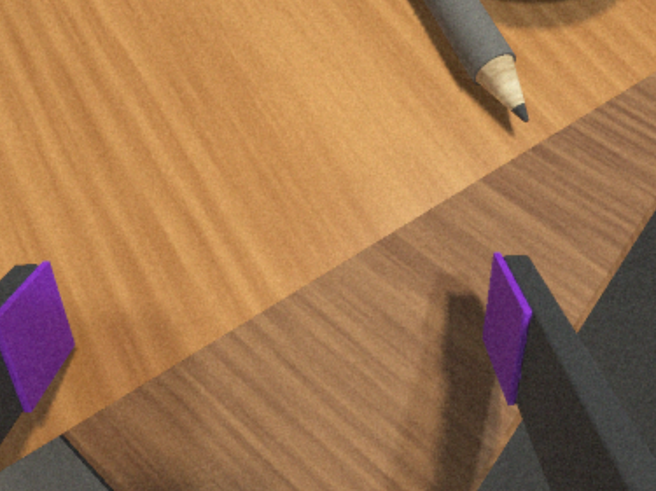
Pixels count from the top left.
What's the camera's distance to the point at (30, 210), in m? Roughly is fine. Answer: 0.14 metres
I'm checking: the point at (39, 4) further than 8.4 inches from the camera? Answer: No
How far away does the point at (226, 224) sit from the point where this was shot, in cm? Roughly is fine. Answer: 14 centimetres
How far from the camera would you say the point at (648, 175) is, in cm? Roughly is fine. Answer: 14 centimetres
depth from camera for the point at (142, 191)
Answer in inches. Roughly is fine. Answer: 5 inches
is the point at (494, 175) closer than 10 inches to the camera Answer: Yes
